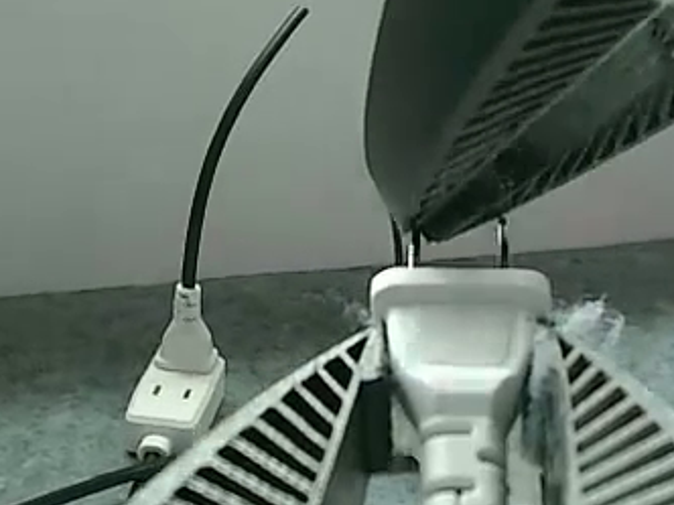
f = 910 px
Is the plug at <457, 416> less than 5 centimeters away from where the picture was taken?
Nope.
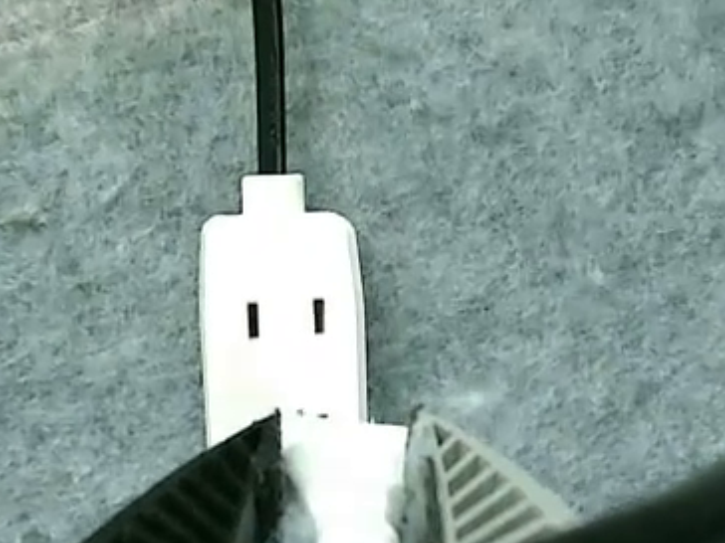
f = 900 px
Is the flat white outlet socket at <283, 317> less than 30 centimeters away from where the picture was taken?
Yep.
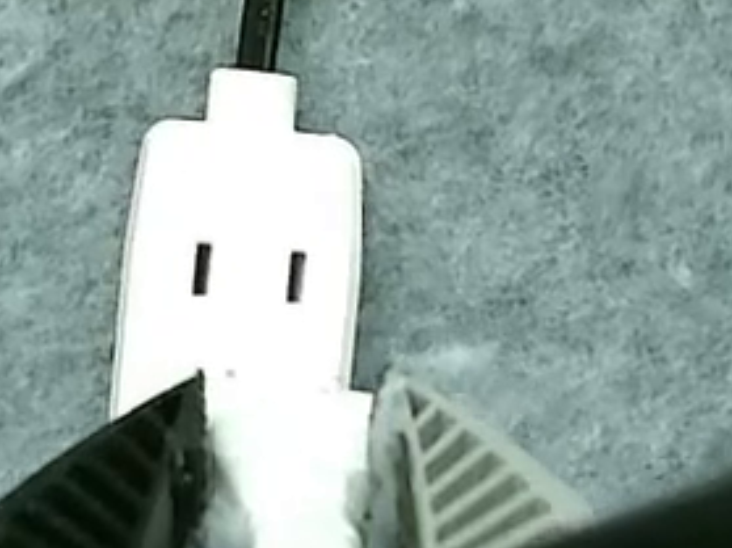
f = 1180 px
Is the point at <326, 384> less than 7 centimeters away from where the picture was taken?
Nope.
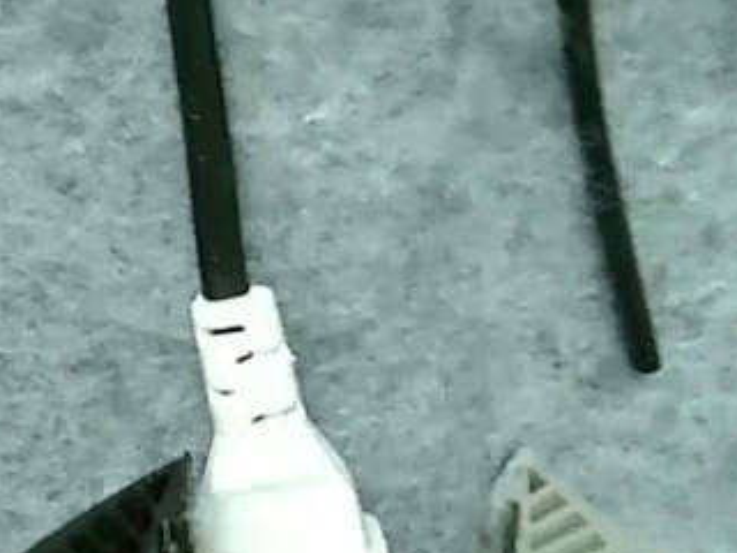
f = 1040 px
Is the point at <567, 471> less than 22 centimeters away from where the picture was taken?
Yep.
